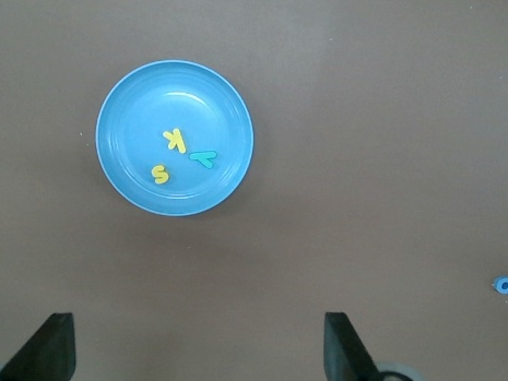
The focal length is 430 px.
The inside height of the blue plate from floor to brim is 2.0 centimeters.
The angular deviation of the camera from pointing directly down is 14 deg.
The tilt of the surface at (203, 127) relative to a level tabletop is 0 deg.
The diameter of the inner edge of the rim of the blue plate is 18.6 centimeters.
